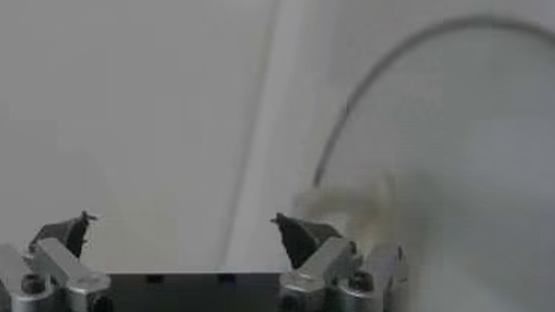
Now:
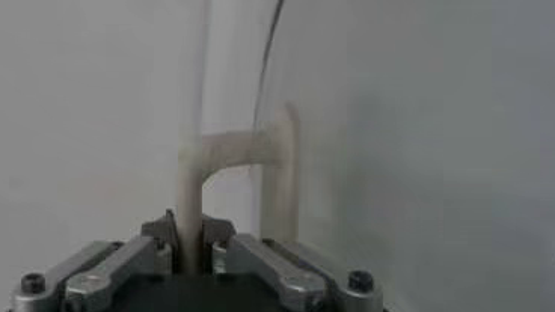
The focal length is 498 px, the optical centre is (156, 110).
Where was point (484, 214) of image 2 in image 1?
[503, 252]
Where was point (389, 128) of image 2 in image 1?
[433, 180]
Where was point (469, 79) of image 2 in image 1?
[501, 151]
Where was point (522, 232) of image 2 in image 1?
[529, 266]
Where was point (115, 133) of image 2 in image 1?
[171, 151]
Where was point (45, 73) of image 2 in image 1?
[118, 91]
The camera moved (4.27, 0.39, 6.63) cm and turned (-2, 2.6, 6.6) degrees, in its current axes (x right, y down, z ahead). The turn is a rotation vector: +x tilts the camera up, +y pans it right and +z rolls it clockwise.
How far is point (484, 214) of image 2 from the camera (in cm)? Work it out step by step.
Same point in image 1: (503, 252)
Lens distortion: small
With the camera's turn undone = (503, 252) rotated by (2, -2.6, -6.6) degrees = (480, 192)
Disparity in y = 192 - 214 = -22 px
Pixels from centre = 192 - 110 = 82 px
Depth = (focal length * move down - pixels from centre * move ahead) / disparity = (498 * 0.39 - 82 * 6.63) / (-22) = (194.22 - 543.66) / (-22) = -349.44 / (-22) = 15.9 cm
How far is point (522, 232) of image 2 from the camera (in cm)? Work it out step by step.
Same point in image 1: (529, 266)
Lens distortion: too large to triangulate
Estimated depth ~ 14.3 cm
